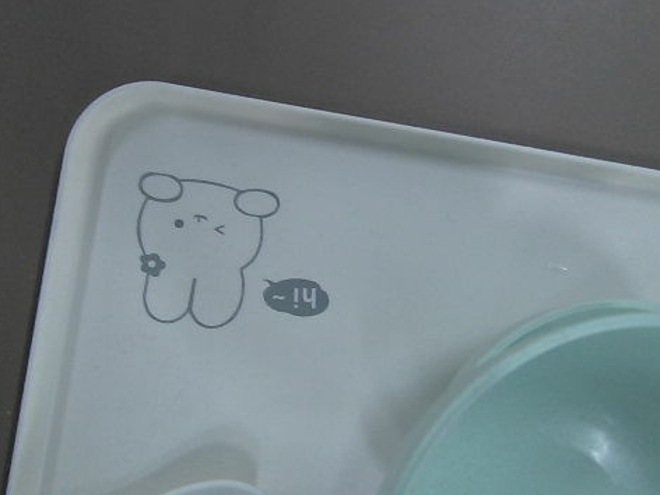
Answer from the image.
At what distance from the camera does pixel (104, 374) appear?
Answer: About 27.6 cm.
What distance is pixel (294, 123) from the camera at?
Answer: Approximately 28.0 cm.
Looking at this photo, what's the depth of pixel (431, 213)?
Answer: Its depth is about 28.8 cm.
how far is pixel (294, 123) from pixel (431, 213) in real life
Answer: Best guess: 7.2 cm.
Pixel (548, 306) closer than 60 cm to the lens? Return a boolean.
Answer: True
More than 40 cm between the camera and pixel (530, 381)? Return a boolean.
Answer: False
